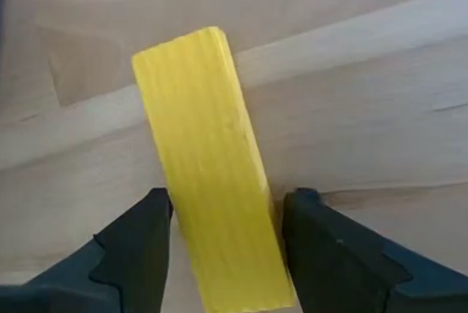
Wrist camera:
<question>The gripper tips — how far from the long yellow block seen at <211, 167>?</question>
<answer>1.7 centimetres.</answer>
